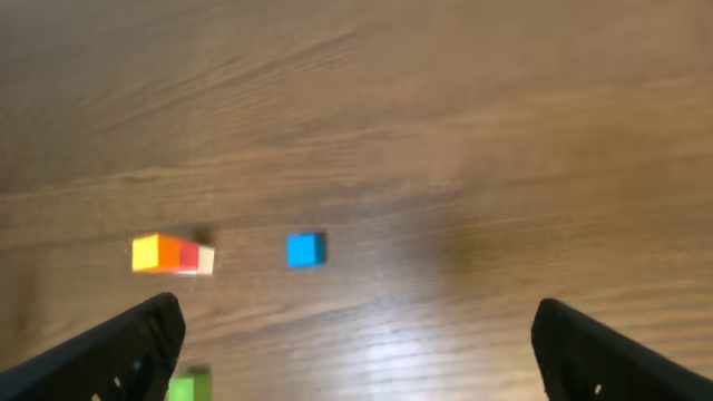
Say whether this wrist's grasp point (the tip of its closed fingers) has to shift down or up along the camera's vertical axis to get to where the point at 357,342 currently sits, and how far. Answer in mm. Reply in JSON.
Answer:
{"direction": "down", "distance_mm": 90}

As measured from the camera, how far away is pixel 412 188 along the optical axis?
1.097 feet

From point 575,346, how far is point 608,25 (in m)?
0.356

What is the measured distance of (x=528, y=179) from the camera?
0.311 meters

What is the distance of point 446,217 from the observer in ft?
1.054

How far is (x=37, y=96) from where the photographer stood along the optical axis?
1.643ft

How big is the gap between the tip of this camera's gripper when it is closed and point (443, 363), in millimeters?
233

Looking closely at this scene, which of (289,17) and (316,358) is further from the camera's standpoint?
(289,17)

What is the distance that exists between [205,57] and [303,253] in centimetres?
28.4

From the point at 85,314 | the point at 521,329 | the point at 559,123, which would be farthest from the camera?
the point at 85,314

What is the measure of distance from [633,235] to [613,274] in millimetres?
35

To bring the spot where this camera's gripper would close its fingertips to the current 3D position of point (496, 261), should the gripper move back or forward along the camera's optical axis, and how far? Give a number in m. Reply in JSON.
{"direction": "forward", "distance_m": 0.204}

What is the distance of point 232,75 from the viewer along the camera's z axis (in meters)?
0.421

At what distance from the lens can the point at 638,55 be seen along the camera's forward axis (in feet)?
1.017

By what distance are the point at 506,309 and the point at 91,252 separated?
44.3 centimetres

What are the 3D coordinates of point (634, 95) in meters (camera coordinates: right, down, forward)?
(0.235, -0.092, 0.304)

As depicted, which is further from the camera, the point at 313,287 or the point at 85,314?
the point at 85,314

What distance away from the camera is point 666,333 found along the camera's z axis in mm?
264

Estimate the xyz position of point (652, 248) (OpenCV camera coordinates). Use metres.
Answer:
(0.228, 0.034, 0.277)

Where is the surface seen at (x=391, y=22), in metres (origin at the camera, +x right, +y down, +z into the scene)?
(0.039, -0.190, 0.381)

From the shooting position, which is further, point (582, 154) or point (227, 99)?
point (227, 99)

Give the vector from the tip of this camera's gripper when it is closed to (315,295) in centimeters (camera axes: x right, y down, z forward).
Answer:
(-3.6, 5.4, 23.7)

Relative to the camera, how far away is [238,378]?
1.111 ft

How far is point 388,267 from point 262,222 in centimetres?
13.5

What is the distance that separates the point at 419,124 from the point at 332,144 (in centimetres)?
8.7

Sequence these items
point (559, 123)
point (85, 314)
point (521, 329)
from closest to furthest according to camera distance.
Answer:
point (521, 329) → point (559, 123) → point (85, 314)

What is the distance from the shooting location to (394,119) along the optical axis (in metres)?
0.354
